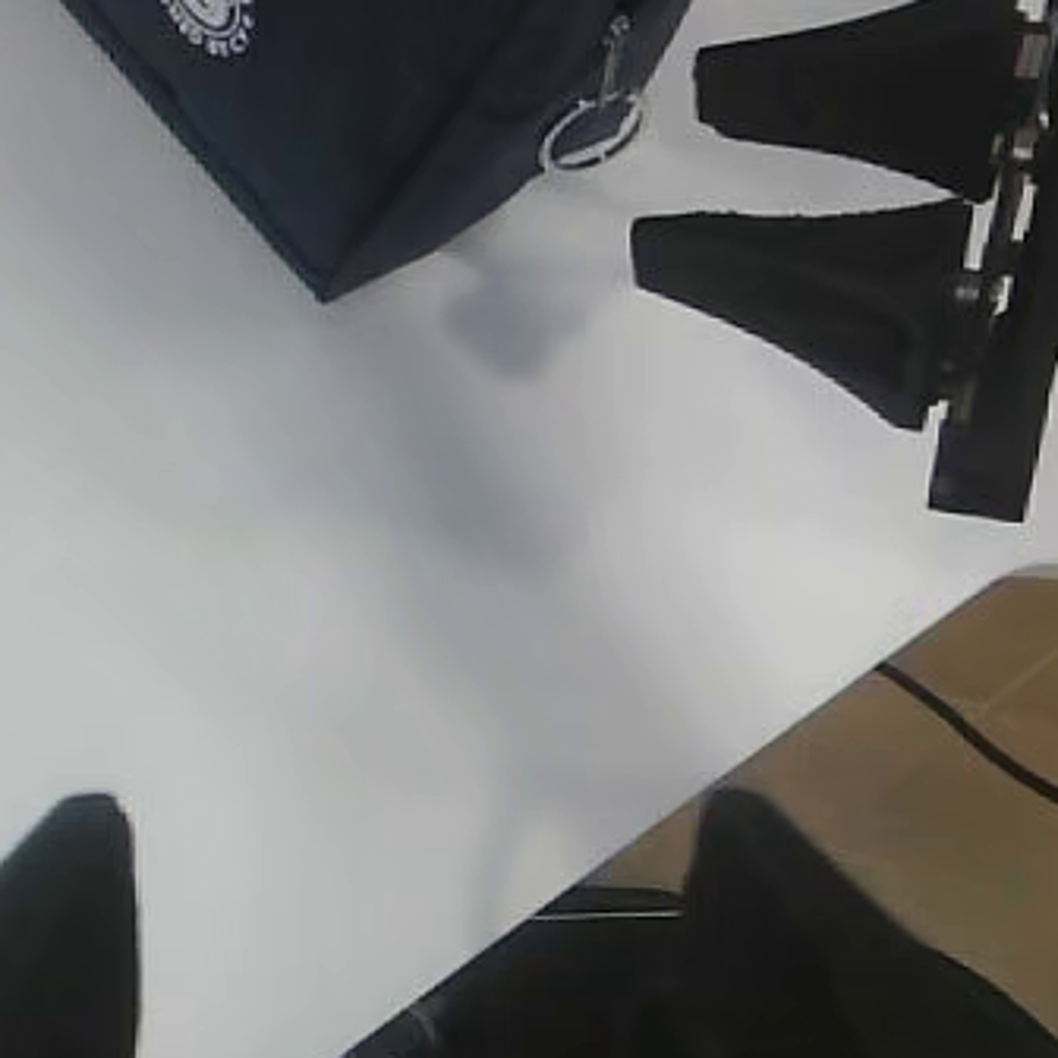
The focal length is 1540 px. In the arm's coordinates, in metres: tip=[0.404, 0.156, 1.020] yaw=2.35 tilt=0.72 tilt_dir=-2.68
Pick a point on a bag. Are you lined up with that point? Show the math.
Bag: pixel (388, 1)
Spot straight below the gripper: (87, 956)
Gap right in the image ~ 0.039 m
Gap up in the image ~ 0.195 m
Image right, in the arm's axes = (cos(yaw), sin(yaw)) = (cos(2.35), sin(2.35)) = (-0.703, 0.711)
Image up, in the arm's axes = (-sin(yaw), cos(yaw)) = (-0.711, -0.703)
Move = gap right * image right + gap up * image up = 0.039 * (-0.703, 0.711) + 0.195 * (-0.711, -0.703) = (-0.166, -0.109) m
New position = tip + move = (0.404, 0.156) + (-0.166, -0.109) = (0.238, 0.047) m
Length of the move = sqrt((-0.166)**2 + (-0.109)**2) = 0.199 m
Lined up (within 0.02 m)? 0.199 >= 0.02, so no
